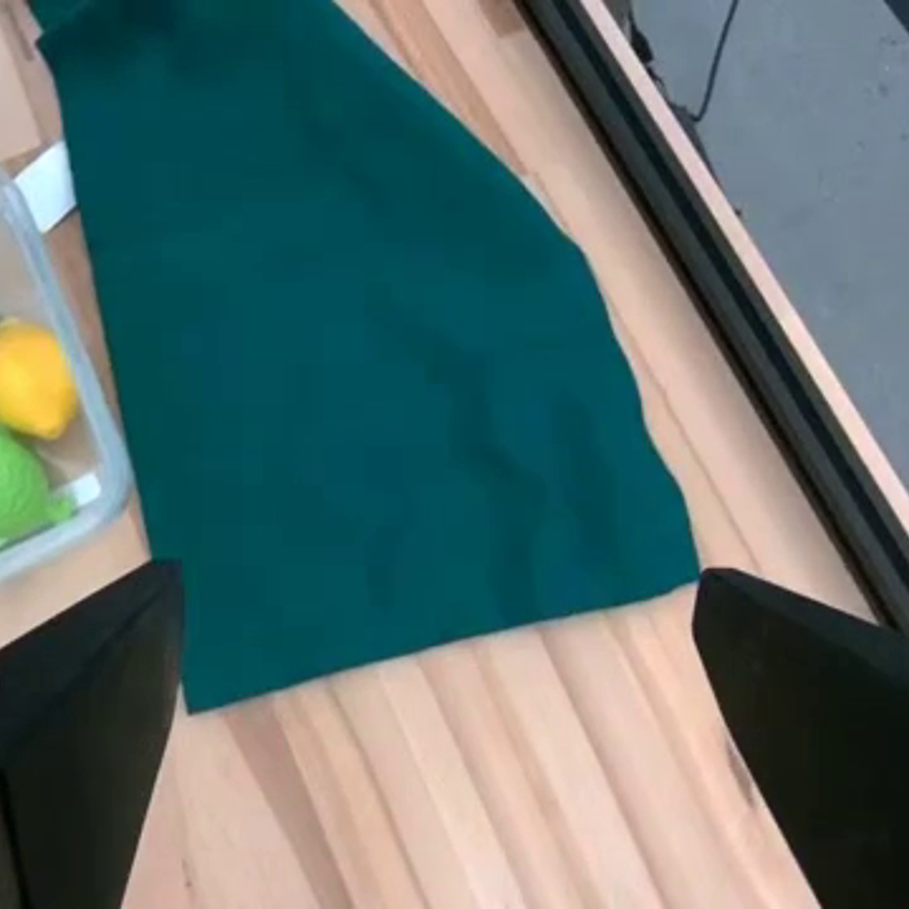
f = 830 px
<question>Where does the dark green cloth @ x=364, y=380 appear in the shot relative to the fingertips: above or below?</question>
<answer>In the shot, the dark green cloth @ x=364, y=380 is above the fingertips.</answer>
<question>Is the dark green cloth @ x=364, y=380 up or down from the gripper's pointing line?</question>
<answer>You'd move down.</answer>
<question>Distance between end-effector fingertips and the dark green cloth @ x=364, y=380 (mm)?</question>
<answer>273 mm in a straight line.</answer>
